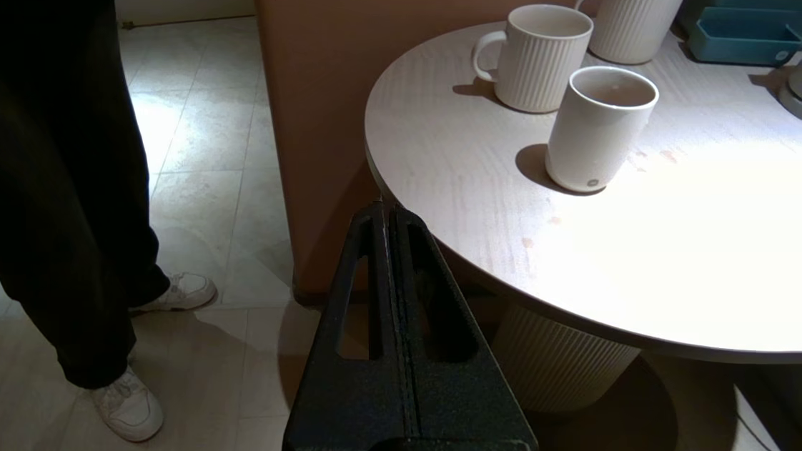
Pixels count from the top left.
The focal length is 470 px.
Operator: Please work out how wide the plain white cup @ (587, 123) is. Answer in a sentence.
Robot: The true width of the plain white cup @ (587, 123) is 71 millimeters.
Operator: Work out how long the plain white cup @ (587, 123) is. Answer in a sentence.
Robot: The longest measurement of the plain white cup @ (587, 123) is around 118 millimeters.
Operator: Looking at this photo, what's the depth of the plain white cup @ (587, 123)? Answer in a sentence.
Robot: The estimated depth of the plain white cup @ (587, 123) from the camera is 414 millimeters.
